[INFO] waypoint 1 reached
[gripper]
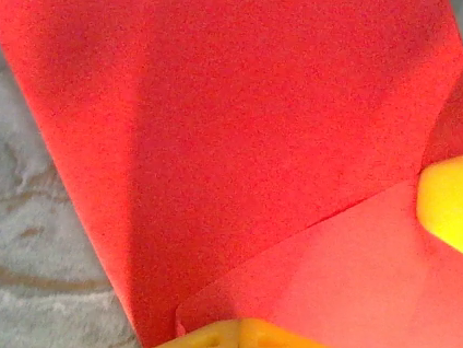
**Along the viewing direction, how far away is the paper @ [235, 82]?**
about 8.4 cm

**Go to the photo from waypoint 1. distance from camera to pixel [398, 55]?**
about 10.3 cm

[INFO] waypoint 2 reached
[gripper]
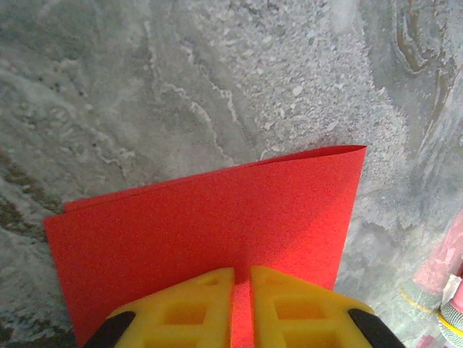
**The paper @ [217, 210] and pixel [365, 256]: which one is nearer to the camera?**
the paper @ [217, 210]

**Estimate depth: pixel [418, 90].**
about 12.5 cm

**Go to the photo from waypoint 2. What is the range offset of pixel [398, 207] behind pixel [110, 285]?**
about 9.2 cm

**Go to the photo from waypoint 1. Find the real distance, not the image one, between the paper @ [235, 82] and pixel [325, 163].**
about 2.9 cm

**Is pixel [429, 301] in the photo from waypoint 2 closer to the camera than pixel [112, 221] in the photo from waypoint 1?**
no

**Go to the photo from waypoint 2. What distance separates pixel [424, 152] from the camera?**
about 15.4 cm

